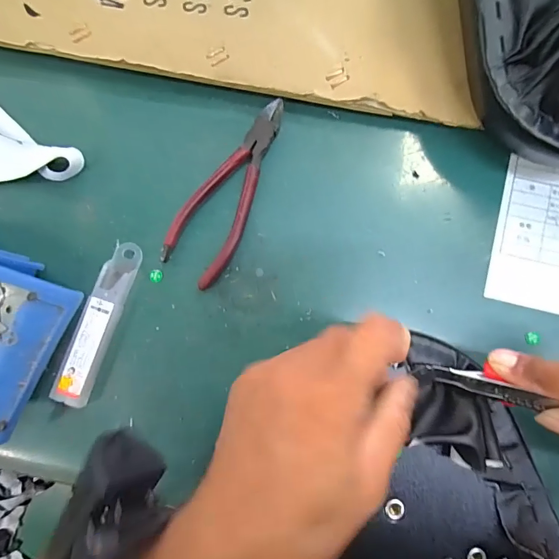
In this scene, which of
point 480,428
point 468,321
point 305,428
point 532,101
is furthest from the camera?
point 468,321

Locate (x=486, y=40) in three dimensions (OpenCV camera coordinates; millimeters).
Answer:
(131, -151, 240)

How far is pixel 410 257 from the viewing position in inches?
11.41

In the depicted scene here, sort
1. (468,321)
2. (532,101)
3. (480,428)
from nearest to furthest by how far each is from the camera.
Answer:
(480,428)
(532,101)
(468,321)

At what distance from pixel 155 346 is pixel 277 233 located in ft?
0.420

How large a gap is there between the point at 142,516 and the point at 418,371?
0.162m

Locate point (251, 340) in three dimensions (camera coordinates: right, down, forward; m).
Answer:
(-0.021, 0.046, 0.289)

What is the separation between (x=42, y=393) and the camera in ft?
0.938

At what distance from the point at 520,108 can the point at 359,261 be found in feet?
0.468

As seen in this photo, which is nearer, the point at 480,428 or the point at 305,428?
the point at 305,428

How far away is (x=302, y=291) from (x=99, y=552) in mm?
193

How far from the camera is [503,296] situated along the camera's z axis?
28.1cm

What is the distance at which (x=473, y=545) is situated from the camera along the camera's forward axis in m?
0.222

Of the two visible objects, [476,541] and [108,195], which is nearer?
[476,541]

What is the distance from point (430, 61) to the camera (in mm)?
293

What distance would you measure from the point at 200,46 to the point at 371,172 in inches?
6.70

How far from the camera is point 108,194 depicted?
310 millimetres

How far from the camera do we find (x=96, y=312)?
0.285m

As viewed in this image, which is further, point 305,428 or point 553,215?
point 553,215

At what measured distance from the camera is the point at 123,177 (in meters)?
0.314

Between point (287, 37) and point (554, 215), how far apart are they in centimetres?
24.8

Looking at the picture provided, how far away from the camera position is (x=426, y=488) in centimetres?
22.5

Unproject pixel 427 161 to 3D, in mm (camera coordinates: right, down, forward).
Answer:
(115, -92, 294)
